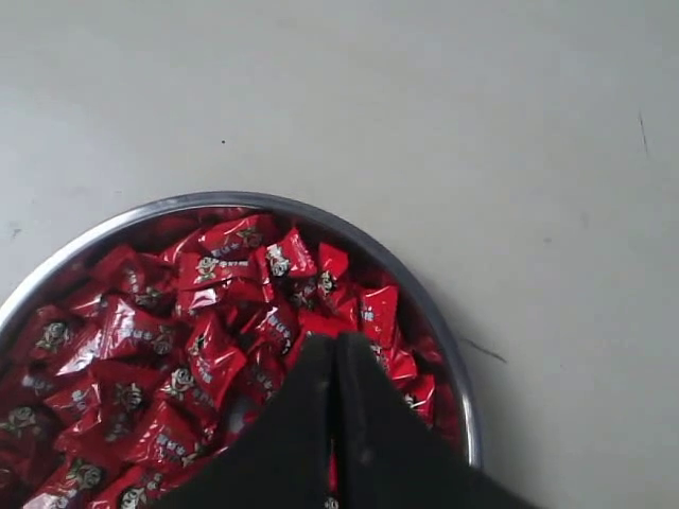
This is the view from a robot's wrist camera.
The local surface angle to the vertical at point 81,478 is 58 degrees.
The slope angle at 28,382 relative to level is 32 degrees.
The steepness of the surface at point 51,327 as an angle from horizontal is 33 degrees.
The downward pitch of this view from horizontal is 75 degrees.
